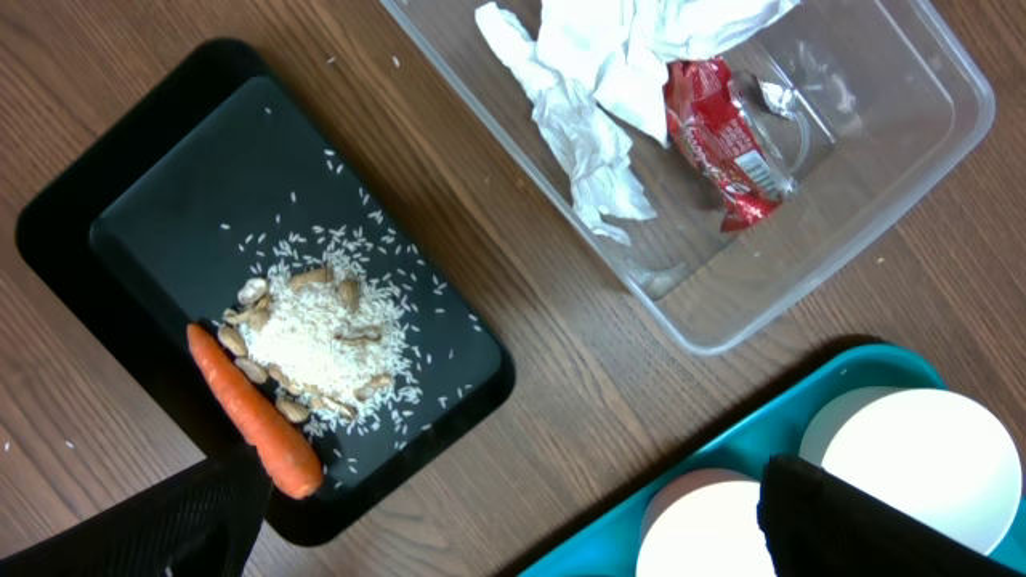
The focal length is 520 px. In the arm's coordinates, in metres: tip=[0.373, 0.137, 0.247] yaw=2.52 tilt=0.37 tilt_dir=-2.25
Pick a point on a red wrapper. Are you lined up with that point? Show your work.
Red wrapper: at (707, 137)
Where the gripper would land: (506, 306)
Gap right in the picture ≈ 0.119 m
Gap up in the picture ≈ 0.106 m
Picture right, in the arm's axes = (cos(yaw), sin(yaw)) = (cos(2.52), sin(2.52)) = (-0.813, 0.582)
Picture up, in the arm's axes = (-sin(yaw), cos(yaw)) = (-0.582, -0.813)
Move = gap right × picture right + gap up × picture up = 0.119 × (-0.813, 0.582) + 0.106 × (-0.582, -0.813) = (-0.158, -0.017) m
Target = tip + move = (0.373, 0.137) + (-0.158, -0.017) = (0.215, 0.120) m
Length of the move = √((-0.158)² + (-0.017)²) = 0.159 m
Lined up (within 0.02 m)? 0.159 ≥ 0.02, so no
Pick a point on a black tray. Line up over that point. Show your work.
Black tray: at (201, 161)
Where the gripper would land: (506, 306)
Gap right in the picture ≈ -0.196 m
Gap up in the picture ≈ 0.093 m
Picture right, in the arm's axes = (cos(yaw), sin(yaw)) = (cos(2.52), sin(2.52)) = (-0.813, 0.582)
Picture up, in the arm's axes = (-sin(yaw), cos(yaw)) = (-0.582, -0.813)
Move = gap right × picture right + gap up × picture up = -0.196 × (-0.813, 0.582) + 0.093 × (-0.582, -0.813) = (0.105, -0.190) m
Target = tip + move = (0.373, 0.137) + (0.105, -0.190) = (0.478, -0.053) m
Length of the move = √(0.105² + (-0.190)²) = 0.217 m
Already lined up (within 0.02 m)? 0.217 ≥ 0.02, so no
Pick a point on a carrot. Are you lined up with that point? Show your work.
Carrot: at (290, 462)
Where the gripper would land: (506, 306)
Gap right in the picture ≈ -0.135 m
Gap up in the picture ≈ -0.097 m
Picture right, in the arm's axes = (cos(yaw), sin(yaw)) = (cos(2.52), sin(2.52)) = (-0.813, 0.582)
Picture up, in the arm's axes = (-sin(yaw), cos(yaw)) = (-0.582, -0.813)
Move = gap right × picture right + gap up × picture up = -0.135 × (-0.813, 0.582) + (-0.097) × (-0.582, -0.813) = (0.166, 0.000) m
Target = tip + move = (0.373, 0.137) + (0.166, 0.000) = (0.539, 0.137) m
Length of the move = √(0.166² + 0.000²) = 0.166 m
Lined up (within 0.02 m)? 0.166 ≥ 0.02, so no
